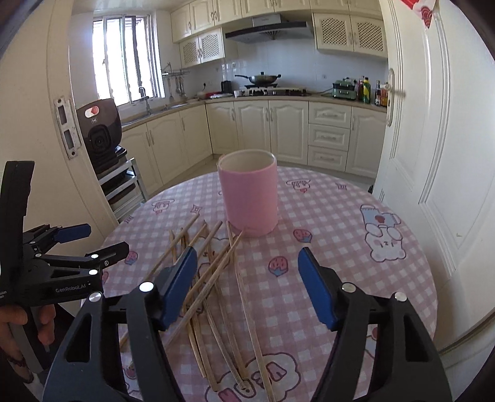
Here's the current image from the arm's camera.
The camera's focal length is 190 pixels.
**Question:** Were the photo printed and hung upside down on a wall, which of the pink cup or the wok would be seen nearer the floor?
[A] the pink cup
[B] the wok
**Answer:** B

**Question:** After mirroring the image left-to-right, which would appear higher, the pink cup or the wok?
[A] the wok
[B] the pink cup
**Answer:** A

